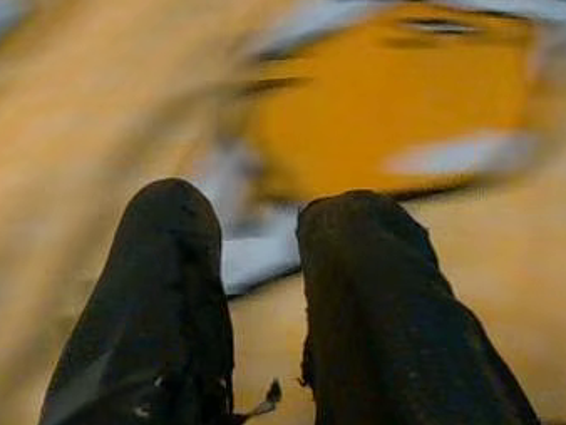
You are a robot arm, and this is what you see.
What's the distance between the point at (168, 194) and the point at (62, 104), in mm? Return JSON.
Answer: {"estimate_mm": 204}
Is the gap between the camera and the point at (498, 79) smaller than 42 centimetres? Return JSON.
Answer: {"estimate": true}
